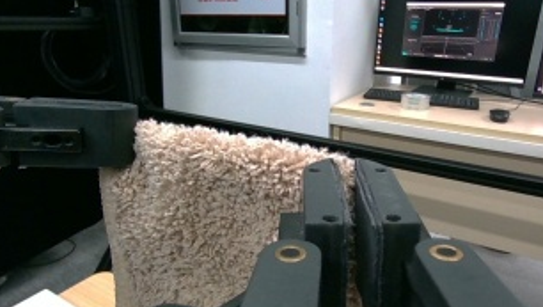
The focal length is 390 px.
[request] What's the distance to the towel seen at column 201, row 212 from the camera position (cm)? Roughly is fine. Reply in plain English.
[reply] Seen from the camera, the towel seen at column 201, row 212 lies at a depth of 15 centimetres.
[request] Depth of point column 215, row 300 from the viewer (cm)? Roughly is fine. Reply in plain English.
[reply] Point column 215, row 300 sits 16 centimetres from the camera.
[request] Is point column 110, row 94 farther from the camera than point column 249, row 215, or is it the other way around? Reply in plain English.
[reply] As for point column 110, row 94 and point column 249, row 215, the farther away is point column 110, row 94.
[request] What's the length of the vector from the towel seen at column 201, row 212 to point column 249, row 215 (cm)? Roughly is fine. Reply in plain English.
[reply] The Euclidean distance from the towel seen at column 201, row 212 to point column 249, row 215 measures 2 centimetres.
